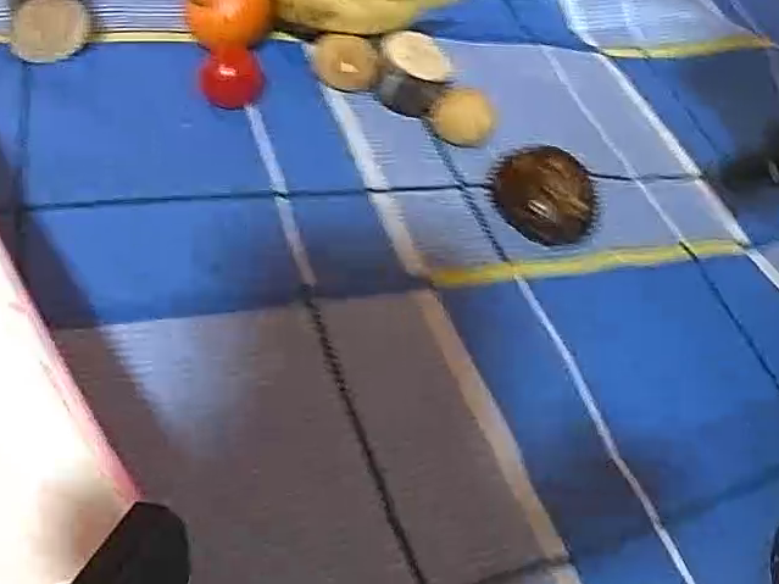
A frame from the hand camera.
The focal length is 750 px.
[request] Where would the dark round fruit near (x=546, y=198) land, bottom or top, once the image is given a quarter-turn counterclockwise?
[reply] top
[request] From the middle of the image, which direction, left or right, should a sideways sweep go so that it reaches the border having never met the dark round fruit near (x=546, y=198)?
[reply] left
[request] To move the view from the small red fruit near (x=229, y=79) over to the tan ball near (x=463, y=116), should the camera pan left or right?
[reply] right
